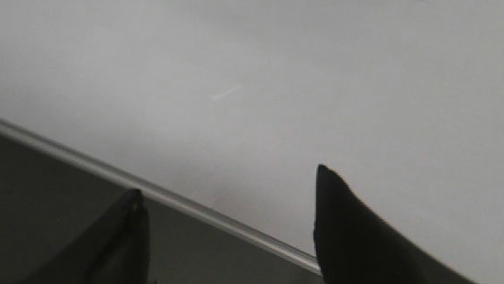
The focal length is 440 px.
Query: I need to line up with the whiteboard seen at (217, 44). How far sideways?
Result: 11 mm left.
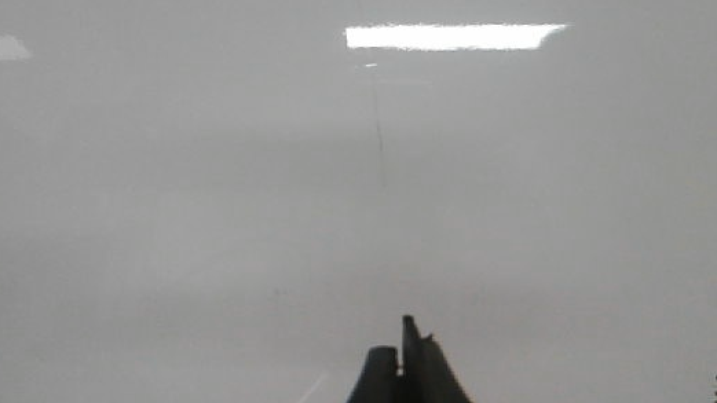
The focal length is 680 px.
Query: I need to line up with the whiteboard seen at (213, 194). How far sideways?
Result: 85 mm left.
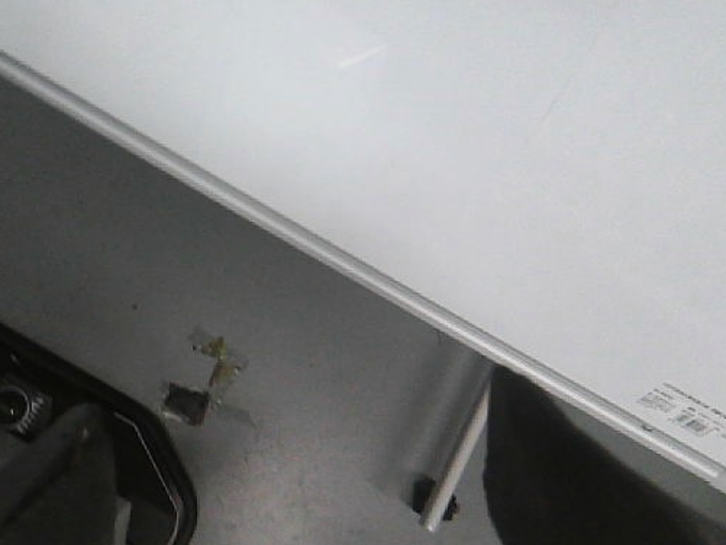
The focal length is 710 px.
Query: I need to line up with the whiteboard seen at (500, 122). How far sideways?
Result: 97 mm right.
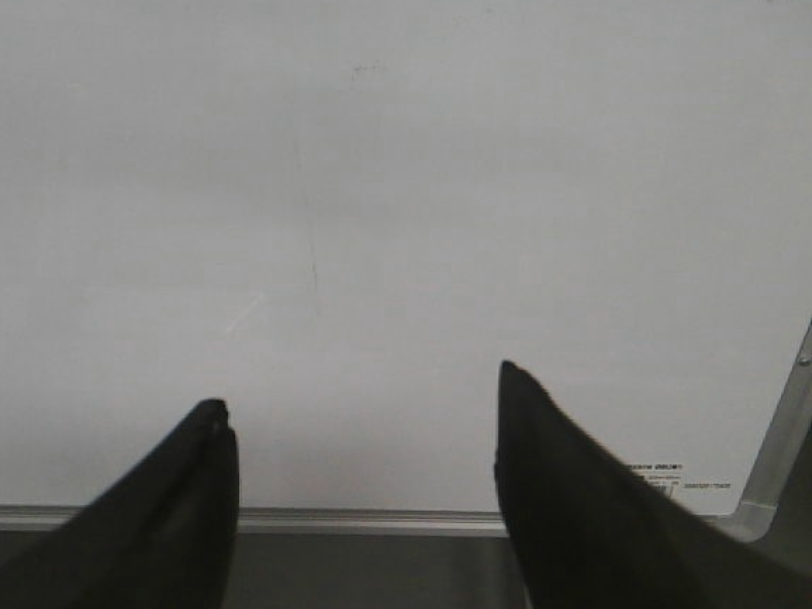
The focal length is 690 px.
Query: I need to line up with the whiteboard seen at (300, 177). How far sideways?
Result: 29 mm left.
